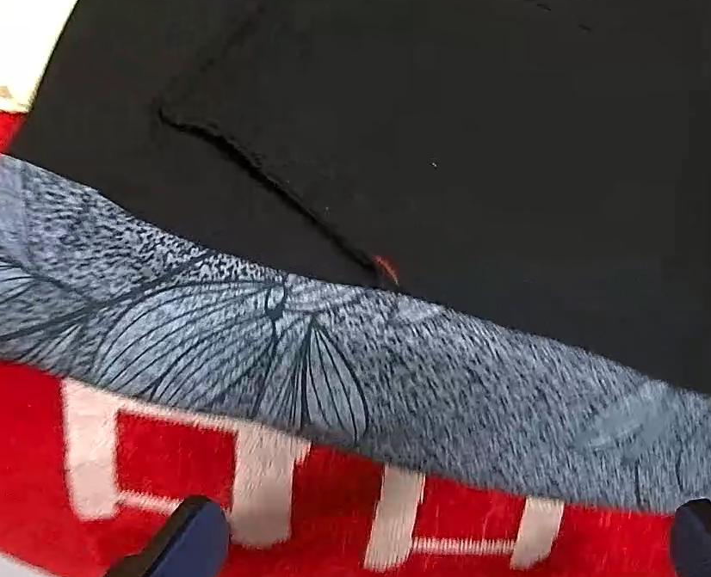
depth at pixel [194, 343] (millimetres): 144
distance from pixel [208, 51] to pixel [247, 466] (millimetres): 139
distance from pixel [171, 328] to pixel [436, 414] (millimetres): 83
depth of pixel [435, 385] (millimetres): 155
pixel [247, 466] depth estimate (millimetres): 172
depth of pixel [171, 328] (millimetres): 143
